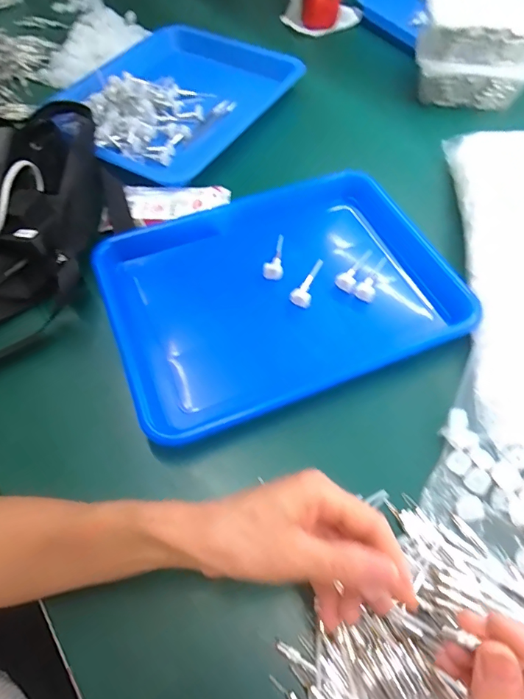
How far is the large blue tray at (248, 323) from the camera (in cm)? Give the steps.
Edges: (130, 394), (472, 292)
True size ≈ 36.0 cm
Size in the image = √((472 - 130)² + (394 - 292)²) = 357 px
Focal length ≈ 440 px
Depth = focal length × true size / size in the image = 440 × 36.0 / 357 = 44.4 cm
